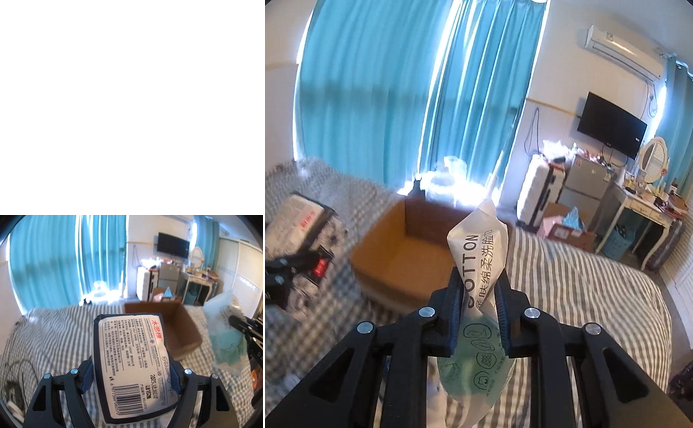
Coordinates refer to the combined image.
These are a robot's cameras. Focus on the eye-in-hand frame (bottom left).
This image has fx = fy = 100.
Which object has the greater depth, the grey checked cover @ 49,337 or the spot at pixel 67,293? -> The spot at pixel 67,293.
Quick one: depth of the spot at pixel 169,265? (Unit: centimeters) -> Roughly 140.4 centimeters.
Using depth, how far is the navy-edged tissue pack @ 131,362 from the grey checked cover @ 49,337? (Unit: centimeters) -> Roughly 40.5 centimeters.
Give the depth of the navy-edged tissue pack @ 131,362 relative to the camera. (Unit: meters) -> Roughly 0.086 meters.
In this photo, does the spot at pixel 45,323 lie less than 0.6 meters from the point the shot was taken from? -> Yes.
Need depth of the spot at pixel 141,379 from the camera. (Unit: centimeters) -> Roughly 8.0 centimeters.
